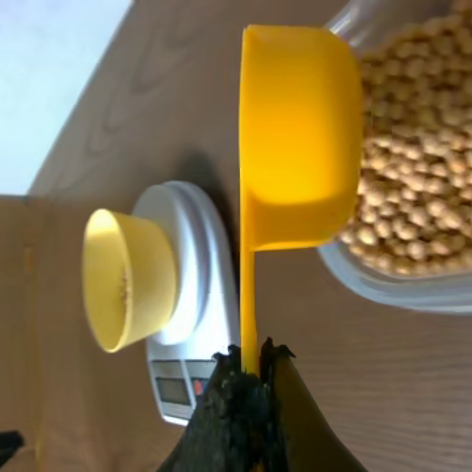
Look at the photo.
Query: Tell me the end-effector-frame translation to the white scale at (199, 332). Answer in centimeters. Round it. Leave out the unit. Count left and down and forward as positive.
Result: [4, 15, 21]
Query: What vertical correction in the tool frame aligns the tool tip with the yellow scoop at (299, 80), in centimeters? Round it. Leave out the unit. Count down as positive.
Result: -6
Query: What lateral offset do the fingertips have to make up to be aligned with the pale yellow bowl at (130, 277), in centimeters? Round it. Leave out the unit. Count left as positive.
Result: 8
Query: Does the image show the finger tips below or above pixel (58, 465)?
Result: above
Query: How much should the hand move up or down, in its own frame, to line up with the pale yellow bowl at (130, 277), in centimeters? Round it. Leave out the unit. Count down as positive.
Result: 9
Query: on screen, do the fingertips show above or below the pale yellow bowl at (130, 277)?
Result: below
